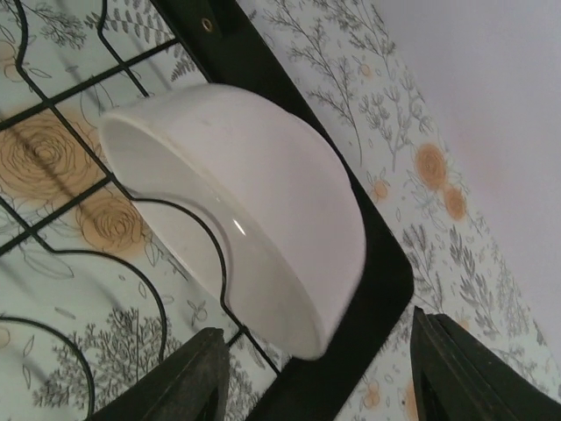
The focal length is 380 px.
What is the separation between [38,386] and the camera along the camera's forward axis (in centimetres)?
16.2

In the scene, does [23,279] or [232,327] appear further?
[232,327]

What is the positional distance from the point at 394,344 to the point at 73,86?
0.805 ft

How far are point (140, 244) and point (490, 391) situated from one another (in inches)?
6.63

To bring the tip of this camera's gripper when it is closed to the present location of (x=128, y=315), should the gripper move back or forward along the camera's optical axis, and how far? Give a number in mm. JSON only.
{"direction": "forward", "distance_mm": 87}

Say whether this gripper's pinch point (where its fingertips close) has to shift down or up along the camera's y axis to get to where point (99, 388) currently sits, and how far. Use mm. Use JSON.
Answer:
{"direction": "down", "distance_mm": 44}

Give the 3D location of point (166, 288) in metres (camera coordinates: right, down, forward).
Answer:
(-0.056, 0.039, 0.192)

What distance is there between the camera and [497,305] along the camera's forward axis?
32.4 cm

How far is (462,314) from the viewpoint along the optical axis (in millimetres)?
299

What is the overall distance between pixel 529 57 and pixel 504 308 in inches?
8.54

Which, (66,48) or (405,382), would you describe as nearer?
(66,48)

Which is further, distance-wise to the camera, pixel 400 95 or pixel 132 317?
pixel 400 95

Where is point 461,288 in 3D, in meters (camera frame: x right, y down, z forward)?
(0.152, 0.065, 0.303)

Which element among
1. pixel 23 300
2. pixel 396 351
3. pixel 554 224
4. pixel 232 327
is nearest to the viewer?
pixel 23 300

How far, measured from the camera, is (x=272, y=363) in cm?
21.1

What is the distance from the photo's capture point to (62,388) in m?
0.166

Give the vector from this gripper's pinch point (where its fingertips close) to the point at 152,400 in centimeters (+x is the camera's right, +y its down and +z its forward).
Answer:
(-3.0, -0.5, -3.5)

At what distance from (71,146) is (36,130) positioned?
0.015m

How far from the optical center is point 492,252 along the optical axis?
13.05 inches

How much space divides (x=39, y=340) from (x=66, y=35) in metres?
0.139

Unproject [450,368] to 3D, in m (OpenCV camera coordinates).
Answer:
(0.030, 0.028, 0.064)

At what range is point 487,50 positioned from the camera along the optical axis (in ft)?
0.834

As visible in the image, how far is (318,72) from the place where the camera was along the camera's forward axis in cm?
26.0

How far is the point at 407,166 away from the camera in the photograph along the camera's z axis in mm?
291

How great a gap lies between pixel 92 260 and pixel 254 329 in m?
0.081

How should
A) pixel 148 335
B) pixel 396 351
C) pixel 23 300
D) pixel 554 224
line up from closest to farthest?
pixel 23 300 < pixel 148 335 < pixel 396 351 < pixel 554 224

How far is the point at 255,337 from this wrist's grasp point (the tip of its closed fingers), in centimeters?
12.4
